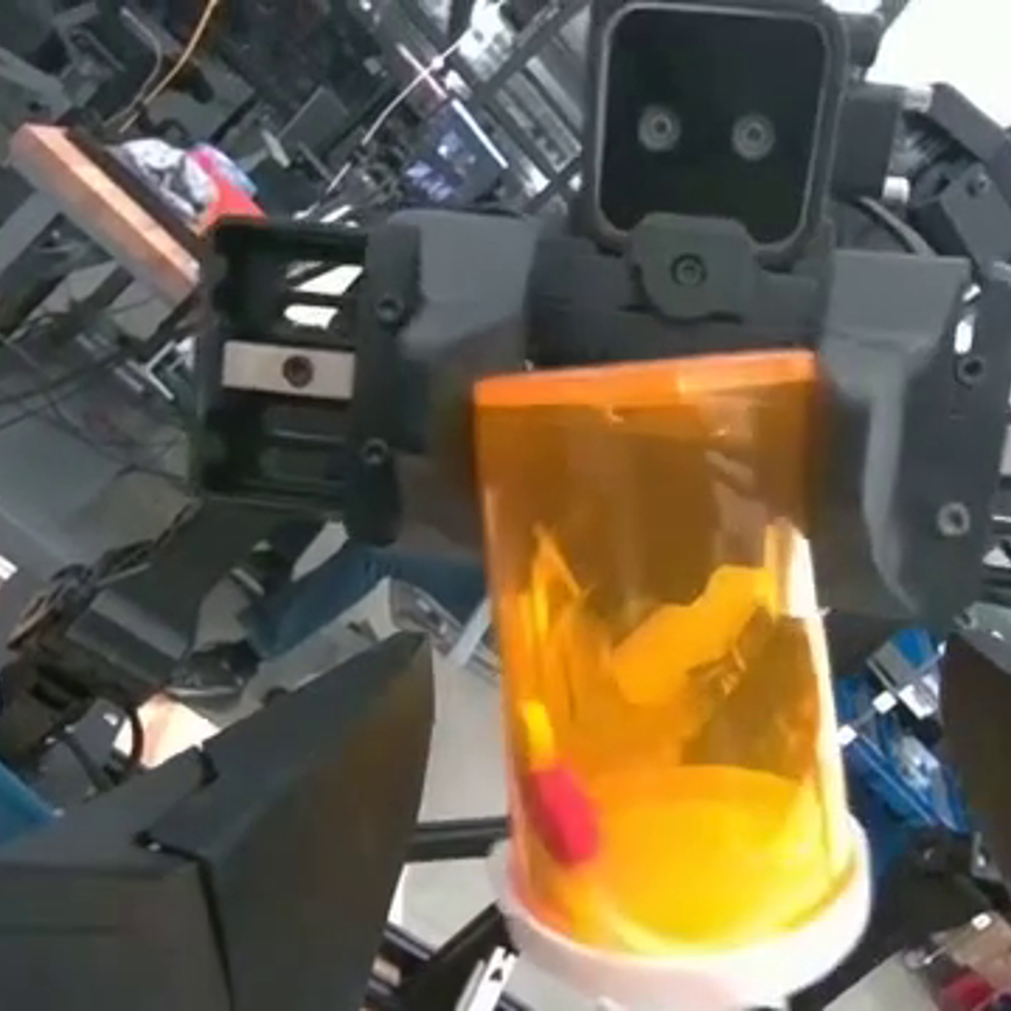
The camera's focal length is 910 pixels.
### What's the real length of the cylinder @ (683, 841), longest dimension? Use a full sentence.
Judging from the image, the cylinder @ (683, 841) is about 6.2 centimeters long.

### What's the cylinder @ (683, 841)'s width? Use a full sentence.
The physical width of the cylinder @ (683, 841) comes out to 3.6 centimeters.

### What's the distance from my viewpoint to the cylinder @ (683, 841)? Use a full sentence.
The camera sees the cylinder @ (683, 841) at a depth of 9.9 centimeters.

